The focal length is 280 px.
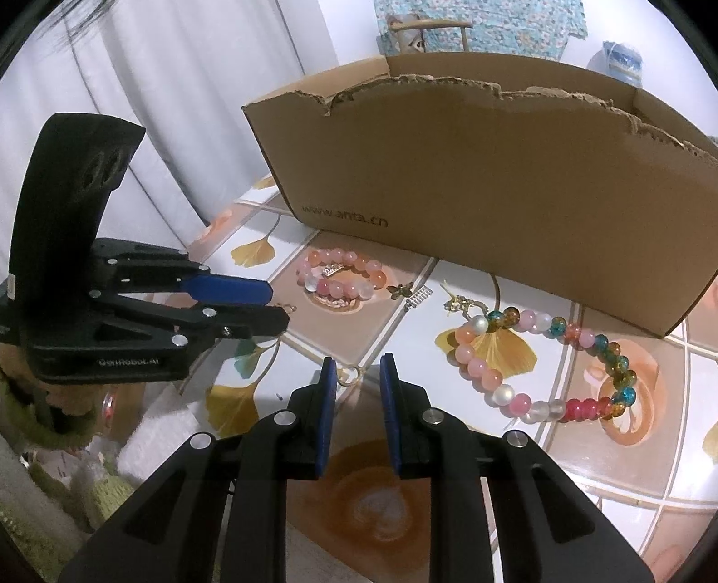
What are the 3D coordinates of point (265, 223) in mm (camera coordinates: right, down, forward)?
(-90, -66, 254)

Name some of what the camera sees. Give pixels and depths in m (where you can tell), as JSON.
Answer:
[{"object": "small gold ring", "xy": [352, 375]}, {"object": "silver bar charm", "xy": [418, 299], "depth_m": 0.157}, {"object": "multicolour bracelet", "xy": [540, 360]}]

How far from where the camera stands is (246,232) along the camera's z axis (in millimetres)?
253

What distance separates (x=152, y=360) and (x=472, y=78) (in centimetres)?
35.7

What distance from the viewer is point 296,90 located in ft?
0.579

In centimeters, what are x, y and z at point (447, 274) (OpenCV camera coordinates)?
(5.4, -1.0, 16.4)

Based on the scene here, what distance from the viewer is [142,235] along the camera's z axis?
88.0 cm

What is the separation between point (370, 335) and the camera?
150 mm

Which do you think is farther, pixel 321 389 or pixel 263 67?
pixel 263 67

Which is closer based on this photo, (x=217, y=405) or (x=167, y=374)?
(x=167, y=374)

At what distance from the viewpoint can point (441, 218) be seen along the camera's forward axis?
0.145 metres

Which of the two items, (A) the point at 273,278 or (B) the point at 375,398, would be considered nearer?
(B) the point at 375,398

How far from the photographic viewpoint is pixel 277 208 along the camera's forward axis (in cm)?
26.7

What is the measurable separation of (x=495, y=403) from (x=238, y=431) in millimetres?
132

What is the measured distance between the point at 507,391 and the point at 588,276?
7.6cm

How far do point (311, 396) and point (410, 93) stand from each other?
0.126m

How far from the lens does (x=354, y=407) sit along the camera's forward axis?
0.126m

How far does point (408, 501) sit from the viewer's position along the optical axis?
3.59 inches
